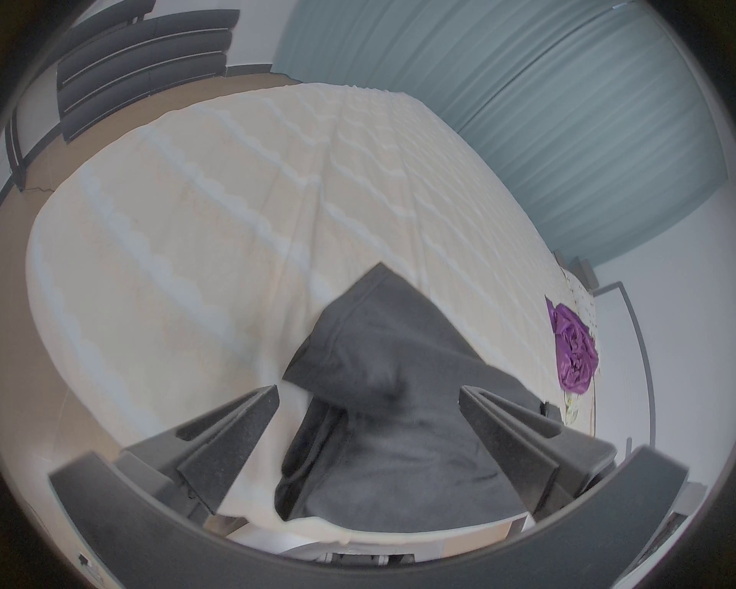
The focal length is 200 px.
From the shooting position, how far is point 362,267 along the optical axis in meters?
0.178

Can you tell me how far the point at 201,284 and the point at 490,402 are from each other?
0.564 ft

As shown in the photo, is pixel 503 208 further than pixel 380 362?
Yes

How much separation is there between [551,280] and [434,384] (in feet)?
3.134

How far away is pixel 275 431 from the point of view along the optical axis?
0.100 meters

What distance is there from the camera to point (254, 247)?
0.134 meters

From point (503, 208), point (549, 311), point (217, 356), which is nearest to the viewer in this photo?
point (217, 356)

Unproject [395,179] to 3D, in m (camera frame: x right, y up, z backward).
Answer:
(0.041, 0.171, -0.269)

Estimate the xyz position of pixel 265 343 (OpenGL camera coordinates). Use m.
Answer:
(-0.065, -0.031, -0.116)

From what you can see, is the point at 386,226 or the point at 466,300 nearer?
the point at 386,226

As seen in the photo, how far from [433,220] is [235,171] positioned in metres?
0.257

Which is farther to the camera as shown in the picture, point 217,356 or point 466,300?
point 466,300

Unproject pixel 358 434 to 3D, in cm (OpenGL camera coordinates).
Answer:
(-0.5, -9.3, -11.7)

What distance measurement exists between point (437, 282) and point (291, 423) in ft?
0.662

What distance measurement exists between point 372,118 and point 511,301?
470mm

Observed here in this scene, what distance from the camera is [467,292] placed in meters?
0.257

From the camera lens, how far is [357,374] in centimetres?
13.1

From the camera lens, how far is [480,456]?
155mm

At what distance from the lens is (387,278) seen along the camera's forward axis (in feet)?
0.590

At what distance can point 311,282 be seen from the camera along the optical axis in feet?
0.486

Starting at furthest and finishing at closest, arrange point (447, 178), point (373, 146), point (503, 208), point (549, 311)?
point (503, 208)
point (549, 311)
point (447, 178)
point (373, 146)

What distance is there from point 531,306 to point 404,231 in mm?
404

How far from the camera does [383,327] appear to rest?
0.514 feet
